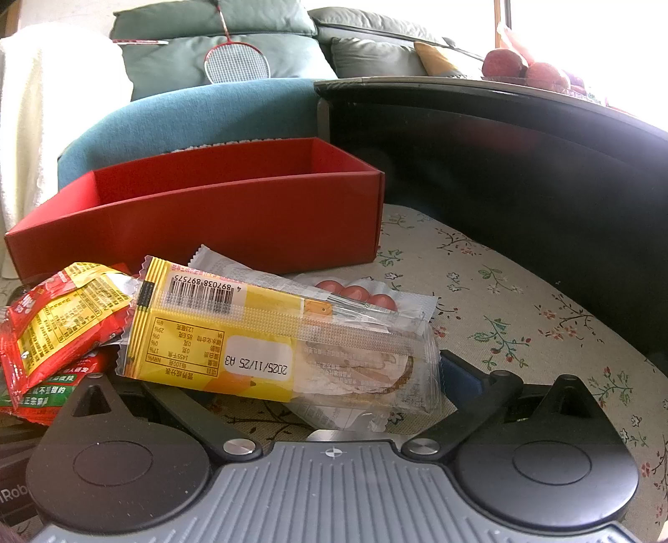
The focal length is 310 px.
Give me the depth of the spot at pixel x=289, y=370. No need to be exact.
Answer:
10 cm
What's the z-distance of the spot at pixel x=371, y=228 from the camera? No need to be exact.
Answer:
22 cm
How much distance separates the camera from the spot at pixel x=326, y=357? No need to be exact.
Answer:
11 cm
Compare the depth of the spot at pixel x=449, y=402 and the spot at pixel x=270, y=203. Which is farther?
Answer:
the spot at pixel x=270, y=203
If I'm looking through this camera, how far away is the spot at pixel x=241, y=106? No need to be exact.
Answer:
33 cm
